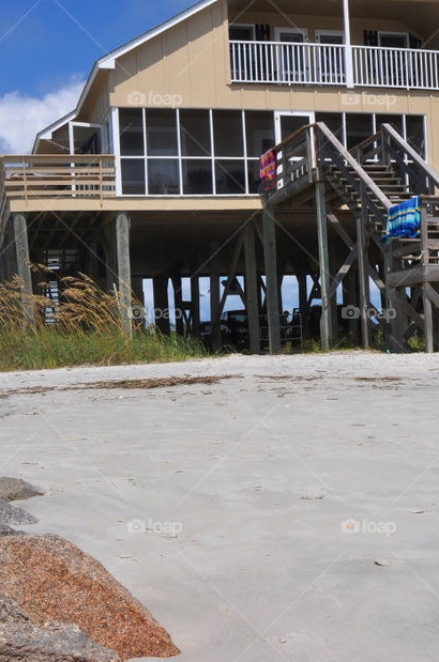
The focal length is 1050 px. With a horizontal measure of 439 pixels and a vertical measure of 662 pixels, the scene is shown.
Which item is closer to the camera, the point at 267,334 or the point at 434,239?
the point at 434,239

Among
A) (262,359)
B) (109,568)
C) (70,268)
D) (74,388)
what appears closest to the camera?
(109,568)

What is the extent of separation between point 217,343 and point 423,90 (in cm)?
708

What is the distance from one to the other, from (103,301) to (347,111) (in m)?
7.51

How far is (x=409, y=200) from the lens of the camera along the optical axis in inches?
641

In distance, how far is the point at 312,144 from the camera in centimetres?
1923

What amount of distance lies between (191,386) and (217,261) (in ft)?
52.4

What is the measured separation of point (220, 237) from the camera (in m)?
25.1

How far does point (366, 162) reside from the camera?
63.6 ft

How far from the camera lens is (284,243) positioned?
2392 cm

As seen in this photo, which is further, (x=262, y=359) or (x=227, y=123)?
(x=227, y=123)

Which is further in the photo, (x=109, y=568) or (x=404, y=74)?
(x=404, y=74)

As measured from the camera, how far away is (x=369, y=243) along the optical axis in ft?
65.9

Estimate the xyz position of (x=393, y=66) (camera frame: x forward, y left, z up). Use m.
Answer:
(22.28, -3.59, 5.39)

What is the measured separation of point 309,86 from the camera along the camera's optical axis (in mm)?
22033

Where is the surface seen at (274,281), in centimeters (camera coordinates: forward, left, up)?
(2071, -108, 94)

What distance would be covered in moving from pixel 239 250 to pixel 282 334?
6.98 ft

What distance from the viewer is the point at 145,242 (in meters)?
26.5

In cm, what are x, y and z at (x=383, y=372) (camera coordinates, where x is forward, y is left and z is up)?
(1190, -186, -47)

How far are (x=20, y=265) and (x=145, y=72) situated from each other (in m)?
4.72

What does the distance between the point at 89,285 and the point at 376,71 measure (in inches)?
321

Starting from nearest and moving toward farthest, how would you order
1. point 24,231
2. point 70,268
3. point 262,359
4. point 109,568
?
point 109,568
point 262,359
point 24,231
point 70,268

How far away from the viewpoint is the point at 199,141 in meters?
21.9
